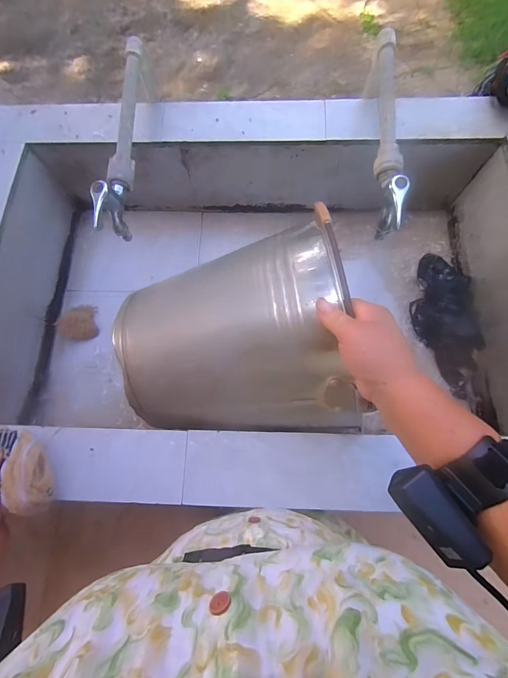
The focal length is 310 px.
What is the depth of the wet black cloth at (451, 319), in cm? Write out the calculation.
Edges: (430, 253), (465, 402)
Actual span ≈ 30.4 cm
Apparent span = √((465 − 430)² + (402 − 253)²) = 153 px
Distance = focal length × actual span ÷ apparent span = 310 × 30.4 ÷ 153 = 61.6 cm
